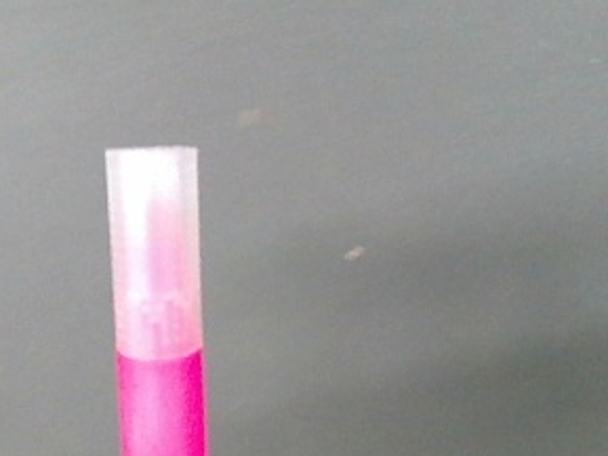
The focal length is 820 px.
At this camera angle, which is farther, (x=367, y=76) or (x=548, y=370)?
(x=548, y=370)

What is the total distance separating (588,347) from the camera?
1.249ft

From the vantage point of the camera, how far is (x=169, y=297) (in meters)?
0.135

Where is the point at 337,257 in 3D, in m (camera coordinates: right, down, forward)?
(0.014, 0.013, 0.362)

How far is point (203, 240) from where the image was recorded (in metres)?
0.354

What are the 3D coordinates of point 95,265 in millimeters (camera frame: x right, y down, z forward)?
(-91, 17, 349)

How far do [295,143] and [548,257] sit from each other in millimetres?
124

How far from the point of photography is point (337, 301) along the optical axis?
0.364m

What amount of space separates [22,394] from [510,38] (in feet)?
0.858

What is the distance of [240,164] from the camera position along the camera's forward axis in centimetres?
35.3

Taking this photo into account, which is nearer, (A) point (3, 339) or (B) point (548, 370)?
(A) point (3, 339)

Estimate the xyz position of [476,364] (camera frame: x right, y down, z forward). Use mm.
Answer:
(78, 63, 375)

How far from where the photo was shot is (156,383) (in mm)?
135

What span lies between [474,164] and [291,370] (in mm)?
120

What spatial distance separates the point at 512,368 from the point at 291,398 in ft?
0.333

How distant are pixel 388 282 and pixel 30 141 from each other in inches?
6.54

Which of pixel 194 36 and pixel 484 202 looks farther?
pixel 484 202

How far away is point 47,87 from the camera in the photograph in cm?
33.9

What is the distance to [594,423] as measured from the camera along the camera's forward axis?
0.385 metres

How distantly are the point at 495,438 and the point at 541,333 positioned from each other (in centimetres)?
5.3

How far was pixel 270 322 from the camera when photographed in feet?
1.185
